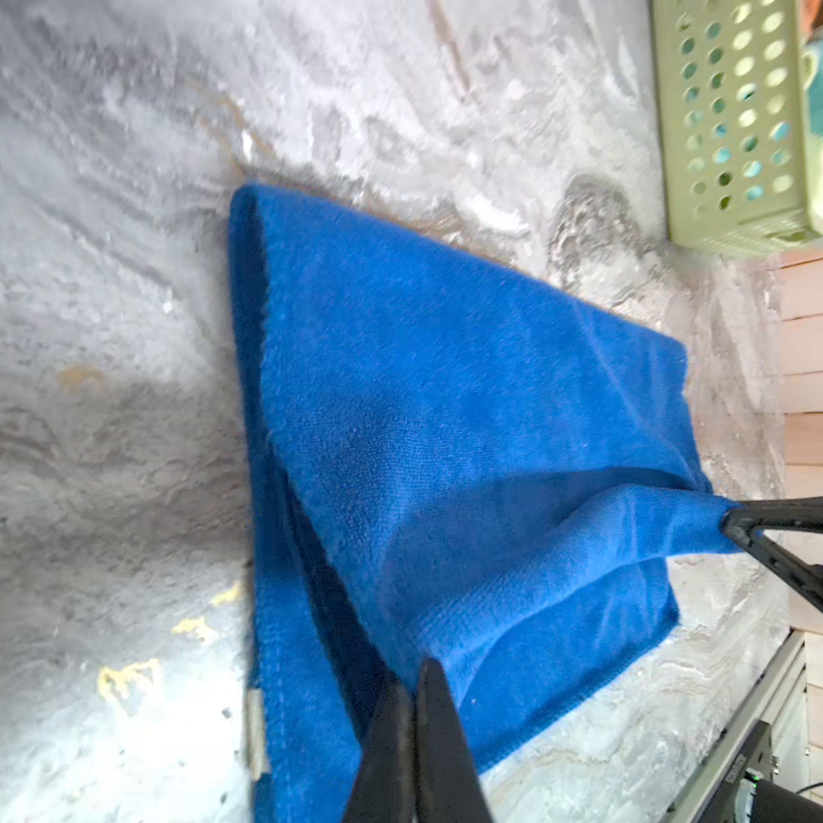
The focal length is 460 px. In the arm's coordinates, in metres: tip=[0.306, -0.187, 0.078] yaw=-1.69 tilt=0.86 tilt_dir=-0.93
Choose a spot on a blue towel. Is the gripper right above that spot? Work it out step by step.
Blue towel: pixel (481, 487)
Where the gripper would land: (281, 616)
Gap right in the image ≈ 0.081 m
Gap up in the image ≈ 0.034 m
Image right, in the arm's axes = (cos(yaw), sin(yaw)) = (cos(-1.69), sin(-1.69)) = (-0.119, -0.993)
Image up, in the arm's axes = (-sin(yaw), cos(yaw)) = (0.993, -0.119)
Move = gap right × image right + gap up × image up = 0.081 × (-0.119, -0.993) + 0.034 × (0.993, -0.119) = (0.024, -0.084) m
Goal = tip + move = (0.306, -0.187) + (0.024, -0.084) = (0.330, -0.271) m
Length of the move = √(0.024² + (-0.084)²) = 0.087 m
Lined up (within 0.02 m)? 0.087 ≥ 0.02, so no
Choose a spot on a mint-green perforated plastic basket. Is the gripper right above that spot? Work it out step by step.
Mint-green perforated plastic basket: pixel (732, 104)
Where the gripper would land: (281, 616)
Gap right in the image ≈ 0.277 m
Gap up in the image ≈ 0.258 m
Image right, in the arm's axes = (cos(yaw), sin(yaw)) = (cos(-1.69), sin(-1.69)) = (-0.119, -0.993)
Image up, in the arm's axes = (-sin(yaw), cos(yaw)) = (0.993, -0.119)
Move = gap right × image right + gap up × image up = 0.277 × (-0.119, -0.993) + 0.258 × (0.993, -0.119) = (0.223, -0.306) m
Goal = tip + move = (0.306, -0.187) + (0.223, -0.306) = (0.529, -0.493) m
Length of the move = √(0.223² + (-0.306)²) = 0.379 m
Lined up (within 0.02 m)? 0.379 ≥ 0.02, so no
